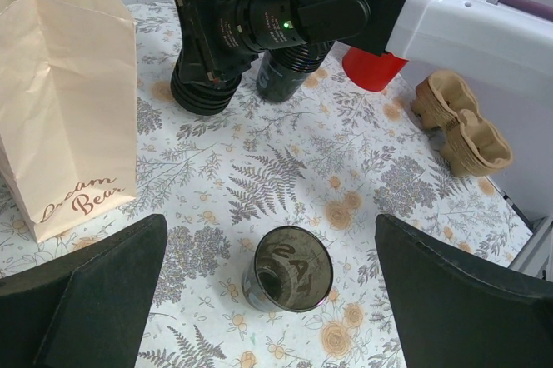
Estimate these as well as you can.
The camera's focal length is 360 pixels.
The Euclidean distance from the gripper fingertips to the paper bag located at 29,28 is 185 millimetres.
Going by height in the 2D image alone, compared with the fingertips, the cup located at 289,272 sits lower.
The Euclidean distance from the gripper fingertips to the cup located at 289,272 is 318 millimetres.
